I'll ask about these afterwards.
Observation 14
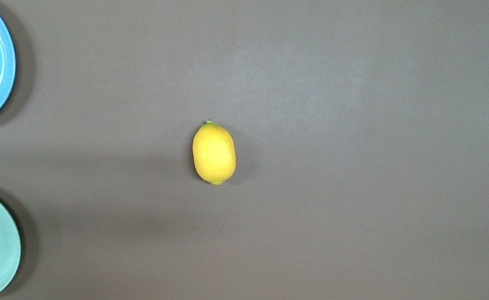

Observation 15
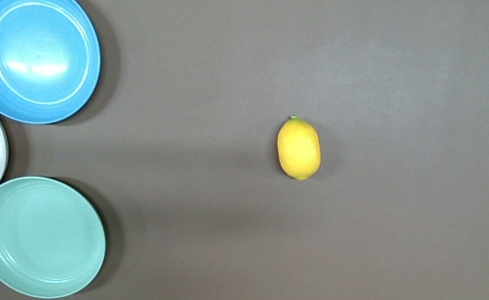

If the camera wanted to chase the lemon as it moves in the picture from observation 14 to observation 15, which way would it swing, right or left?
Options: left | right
right
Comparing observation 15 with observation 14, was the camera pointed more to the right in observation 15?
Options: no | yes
no
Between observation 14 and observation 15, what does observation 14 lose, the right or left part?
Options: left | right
left
